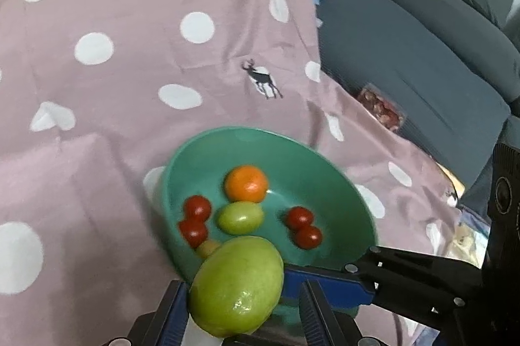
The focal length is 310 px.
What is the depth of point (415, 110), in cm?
63.1
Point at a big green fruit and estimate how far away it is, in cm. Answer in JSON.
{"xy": [236, 289], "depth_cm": 10.8}
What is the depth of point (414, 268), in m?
0.146
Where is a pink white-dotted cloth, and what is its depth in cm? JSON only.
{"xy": [27, 94], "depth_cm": 32.8}
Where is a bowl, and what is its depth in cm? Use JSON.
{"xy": [302, 177], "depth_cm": 34.8}
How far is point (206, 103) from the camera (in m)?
0.451
